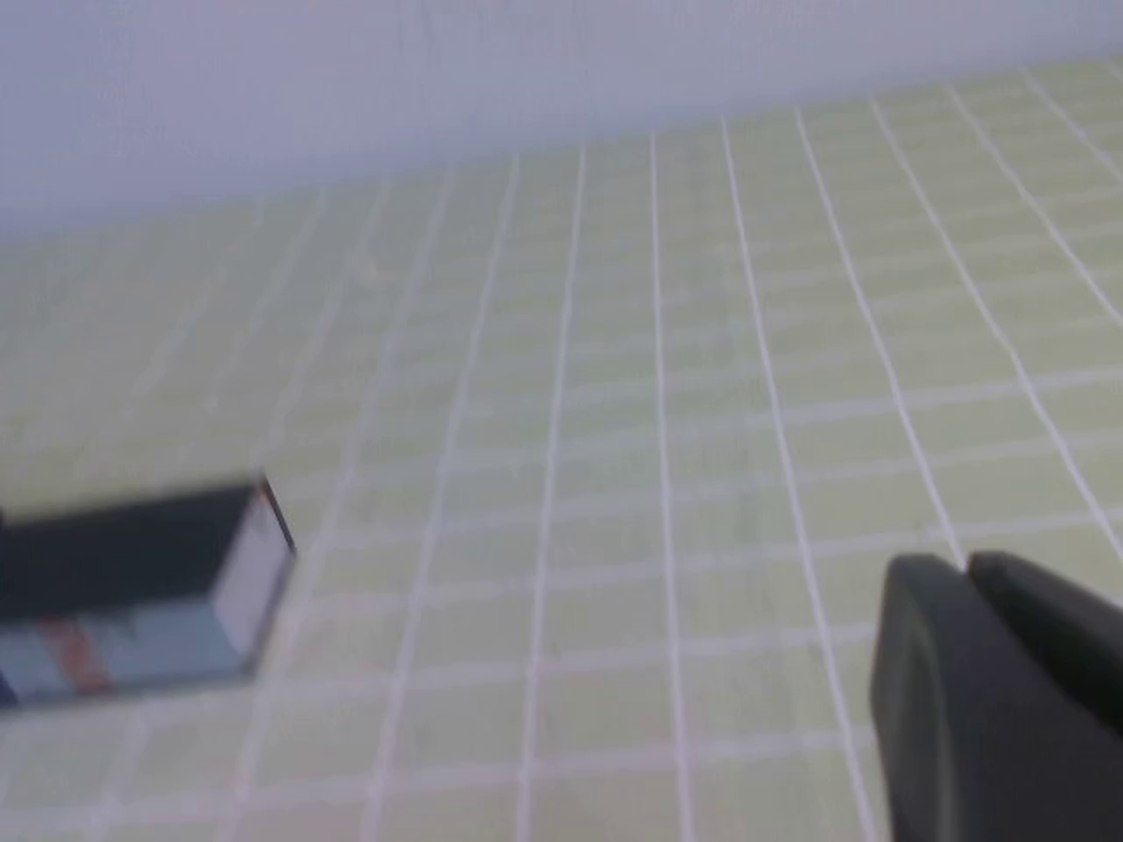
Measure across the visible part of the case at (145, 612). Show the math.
Physical size ~ 7.5 cm
Edges: (131, 503), (156, 689)
Size in the image = sqrt((156 - 131)**2 + (689 - 503)**2) = 188 px
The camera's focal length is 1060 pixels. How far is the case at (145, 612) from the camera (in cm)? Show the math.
Depth = focal length * physical size / size in the image = 1060 * 7.5 / 188 = 42.3 cm
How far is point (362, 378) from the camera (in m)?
0.572
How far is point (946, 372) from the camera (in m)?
0.467
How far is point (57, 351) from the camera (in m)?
0.680
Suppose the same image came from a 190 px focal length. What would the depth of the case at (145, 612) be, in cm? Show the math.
Depth = focal length * physical size / size in the image = 190 * 7.5 / 188 = 7.6 cm
